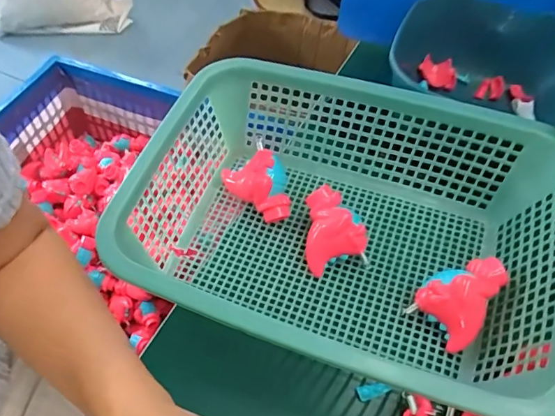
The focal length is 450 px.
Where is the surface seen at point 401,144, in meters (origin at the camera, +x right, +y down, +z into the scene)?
(0.117, -0.058, 0.467)

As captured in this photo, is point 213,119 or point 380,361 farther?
point 213,119

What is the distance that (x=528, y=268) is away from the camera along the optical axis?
0.390m

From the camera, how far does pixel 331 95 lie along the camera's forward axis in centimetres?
45.4

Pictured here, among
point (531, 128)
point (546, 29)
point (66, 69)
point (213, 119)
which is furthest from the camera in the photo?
point (66, 69)

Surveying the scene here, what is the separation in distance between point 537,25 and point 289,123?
1.017 ft

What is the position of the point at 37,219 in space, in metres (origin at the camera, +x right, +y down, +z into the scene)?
(-0.186, 0.009, 0.326)

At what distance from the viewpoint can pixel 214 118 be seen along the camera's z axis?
0.470 m

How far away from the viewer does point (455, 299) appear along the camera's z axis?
0.370 metres

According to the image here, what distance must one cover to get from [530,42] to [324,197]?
340 mm

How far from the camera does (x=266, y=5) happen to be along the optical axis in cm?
122.4

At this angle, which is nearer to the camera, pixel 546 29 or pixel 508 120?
pixel 508 120

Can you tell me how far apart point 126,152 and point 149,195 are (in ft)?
2.202

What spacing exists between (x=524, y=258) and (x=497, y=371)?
10.2 centimetres

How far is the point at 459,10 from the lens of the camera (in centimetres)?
57.5

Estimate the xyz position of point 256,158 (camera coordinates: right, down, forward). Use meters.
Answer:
(-0.024, -0.047, 0.452)

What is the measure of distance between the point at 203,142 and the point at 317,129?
0.117m

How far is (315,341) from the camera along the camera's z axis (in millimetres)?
292

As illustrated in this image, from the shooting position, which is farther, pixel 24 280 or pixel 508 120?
pixel 508 120

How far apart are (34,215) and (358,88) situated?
30.6 centimetres

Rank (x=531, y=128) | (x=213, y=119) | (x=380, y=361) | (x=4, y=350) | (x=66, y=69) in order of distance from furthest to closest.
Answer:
(x=66, y=69) → (x=213, y=119) → (x=531, y=128) → (x=4, y=350) → (x=380, y=361)

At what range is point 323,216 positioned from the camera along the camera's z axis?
1.359 ft

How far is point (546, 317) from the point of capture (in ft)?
1.101
